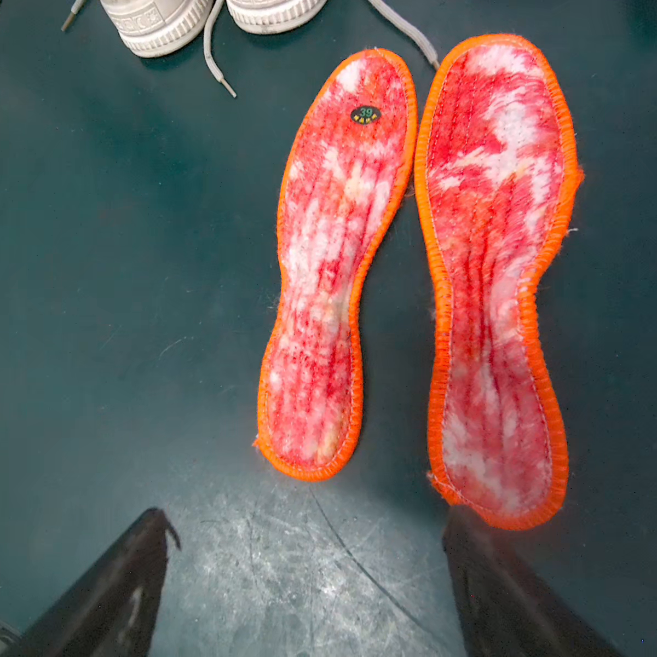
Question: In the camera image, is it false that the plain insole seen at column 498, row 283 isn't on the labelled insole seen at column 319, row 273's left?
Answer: no

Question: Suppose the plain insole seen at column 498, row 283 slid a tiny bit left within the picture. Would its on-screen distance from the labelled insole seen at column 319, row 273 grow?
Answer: no

